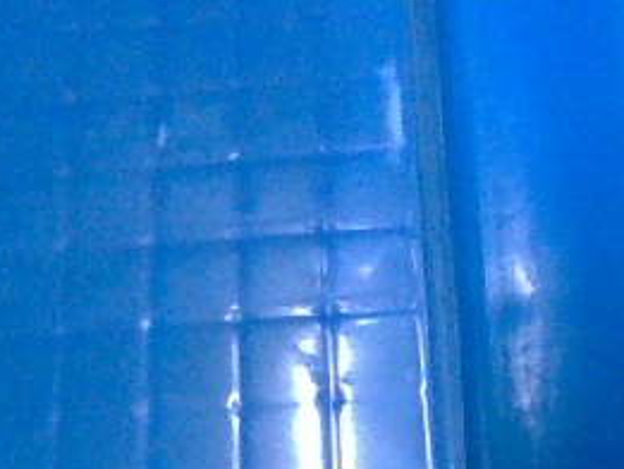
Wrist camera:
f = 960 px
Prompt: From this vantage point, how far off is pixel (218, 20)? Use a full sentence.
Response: The range from the camera to pixel (218, 20) is 272 millimetres.

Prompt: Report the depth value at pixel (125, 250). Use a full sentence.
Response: Along the camera's viewing axis, pixel (125, 250) is 248 millimetres out.

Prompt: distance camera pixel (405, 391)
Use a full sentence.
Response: In this image, the depth of pixel (405, 391) is roughly 230 millimetres.

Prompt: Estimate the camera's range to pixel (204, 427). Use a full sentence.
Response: The z-distance from the camera to pixel (204, 427) is 227 millimetres.

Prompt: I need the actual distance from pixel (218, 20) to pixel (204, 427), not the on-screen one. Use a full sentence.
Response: The distance from pixel (218, 20) to pixel (204, 427) is 112 millimetres.

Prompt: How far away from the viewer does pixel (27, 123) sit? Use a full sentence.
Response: The depth of pixel (27, 123) is 267 millimetres.

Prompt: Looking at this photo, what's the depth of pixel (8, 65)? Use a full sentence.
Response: In camera coordinates, pixel (8, 65) has a depth of 274 millimetres.

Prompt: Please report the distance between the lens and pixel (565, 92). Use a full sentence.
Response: From where the picture was taken, pixel (565, 92) is about 74 millimetres away.

